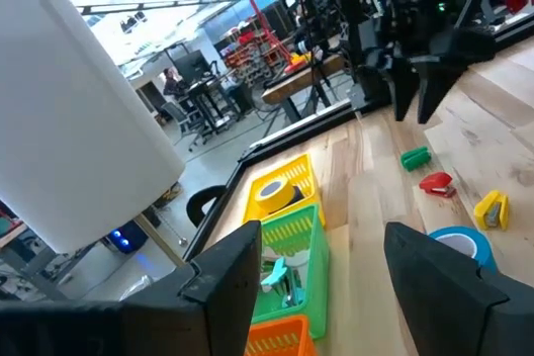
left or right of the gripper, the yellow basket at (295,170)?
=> left
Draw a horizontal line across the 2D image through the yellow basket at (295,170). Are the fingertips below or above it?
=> below
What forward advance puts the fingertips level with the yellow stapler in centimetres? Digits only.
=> 18.3
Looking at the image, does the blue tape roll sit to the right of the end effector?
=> yes
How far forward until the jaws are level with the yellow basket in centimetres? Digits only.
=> 43.1
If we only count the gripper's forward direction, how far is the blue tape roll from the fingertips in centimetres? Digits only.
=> 15.3
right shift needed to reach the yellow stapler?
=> yes
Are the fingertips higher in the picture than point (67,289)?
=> yes
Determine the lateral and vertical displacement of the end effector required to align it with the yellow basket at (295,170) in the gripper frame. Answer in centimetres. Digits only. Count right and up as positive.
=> (-1.9, -10.9)
